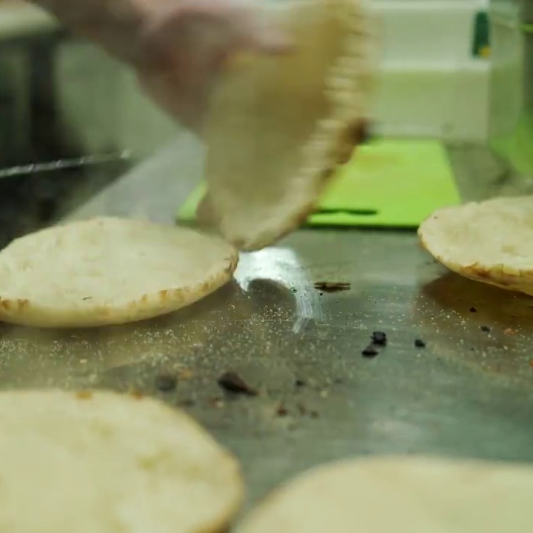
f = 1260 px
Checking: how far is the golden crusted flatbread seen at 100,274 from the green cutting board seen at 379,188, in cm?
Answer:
25 cm.
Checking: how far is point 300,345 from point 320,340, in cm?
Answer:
1 cm.
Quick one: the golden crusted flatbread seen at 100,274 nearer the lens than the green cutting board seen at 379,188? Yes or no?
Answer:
Yes.
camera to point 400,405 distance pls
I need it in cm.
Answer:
54 cm.
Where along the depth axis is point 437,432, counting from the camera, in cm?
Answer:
52 cm.
